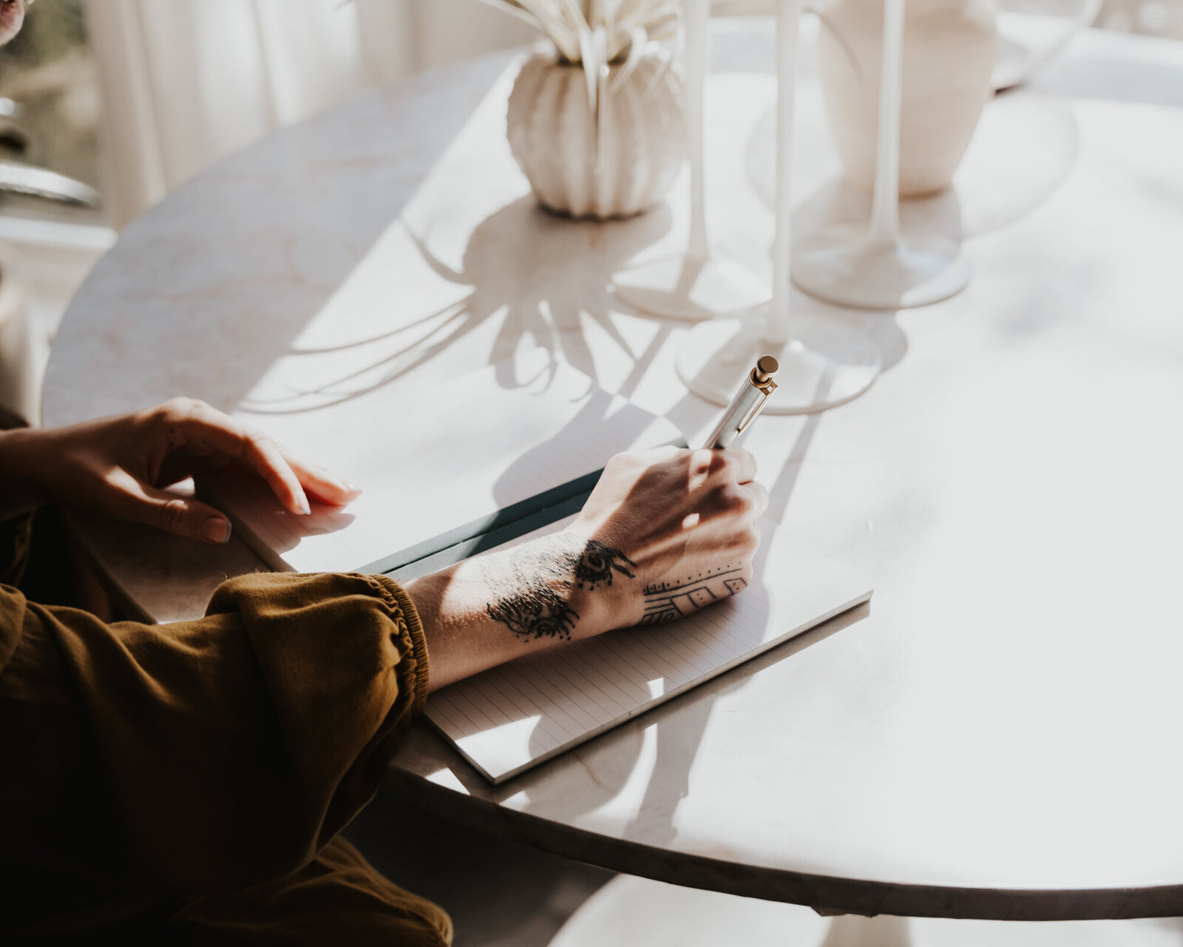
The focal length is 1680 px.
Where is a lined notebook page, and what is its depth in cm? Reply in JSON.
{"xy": [435, 463], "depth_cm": 95.6}
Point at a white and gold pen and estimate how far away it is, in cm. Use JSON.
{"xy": [745, 402], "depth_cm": 88.0}
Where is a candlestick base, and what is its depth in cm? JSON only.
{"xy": [802, 361], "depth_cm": 106.0}
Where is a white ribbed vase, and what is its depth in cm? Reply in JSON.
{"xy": [575, 147], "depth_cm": 121.7}
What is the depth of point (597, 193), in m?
1.25
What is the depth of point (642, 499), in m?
0.88
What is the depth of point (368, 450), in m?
0.97
